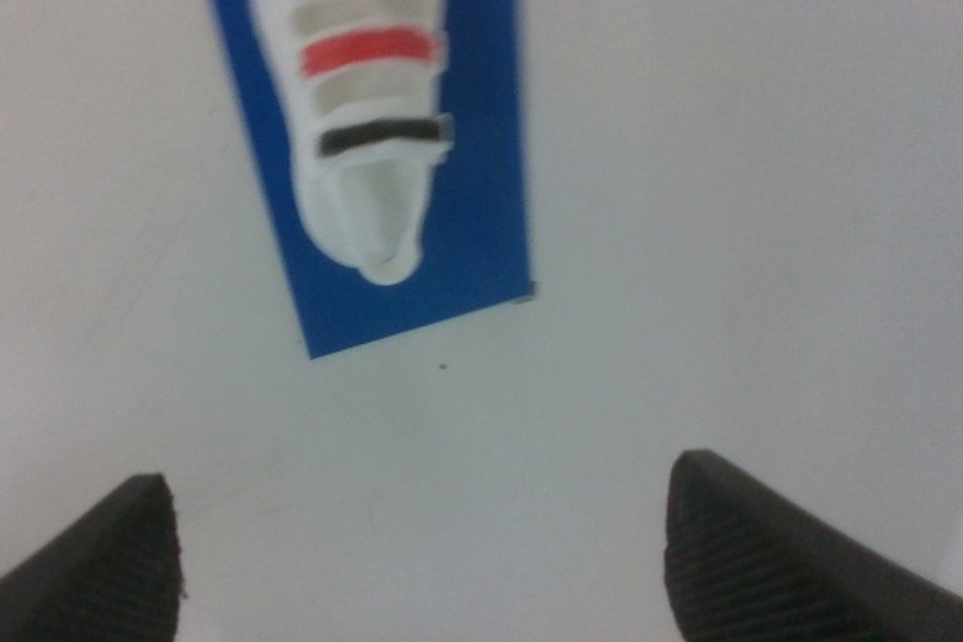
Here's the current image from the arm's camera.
How far does the TCP still need to travel forward to reach the level of the red strap, in cm? Number only.
15.2
Looking at the gripper, is the small white sneaker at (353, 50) off to its left or its right?
left
pointing at the red strap: required horizontal and vertical move
Report lengths in cm. Number only. Count right and down as positive.
(-0.5, -5.9)
For alignment with the small white sneaker, how much vertical motion in the tool frame does the gripper need, in cm? Number only. Positive means down.
-5.7
